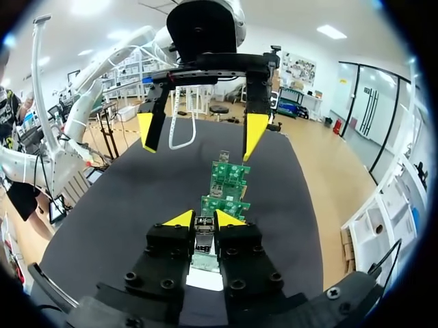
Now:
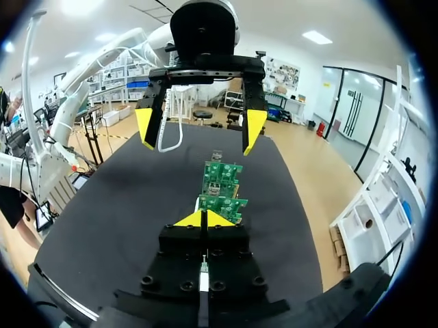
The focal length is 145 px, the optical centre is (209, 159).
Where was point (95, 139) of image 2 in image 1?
[110, 134]
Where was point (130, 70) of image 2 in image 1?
[145, 65]
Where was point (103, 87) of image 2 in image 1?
[118, 83]
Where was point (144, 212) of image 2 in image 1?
[154, 208]
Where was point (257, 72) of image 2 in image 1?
[261, 71]
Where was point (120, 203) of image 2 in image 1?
[132, 199]
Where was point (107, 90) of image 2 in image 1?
[122, 86]
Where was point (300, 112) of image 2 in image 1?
[317, 108]
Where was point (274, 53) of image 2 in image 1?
[290, 48]
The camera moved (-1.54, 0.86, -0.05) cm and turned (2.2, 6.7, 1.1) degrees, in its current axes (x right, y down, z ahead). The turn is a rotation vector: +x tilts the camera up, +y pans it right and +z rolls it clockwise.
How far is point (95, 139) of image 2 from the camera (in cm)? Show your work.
Same point in image 1: (110, 134)
Lens distortion: too large to triangulate
Depth ≈ 119.5 cm
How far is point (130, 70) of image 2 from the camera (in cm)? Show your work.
Same point in image 1: (145, 65)
Lens distortion: too large to triangulate
Depth ≈ 349.6 cm
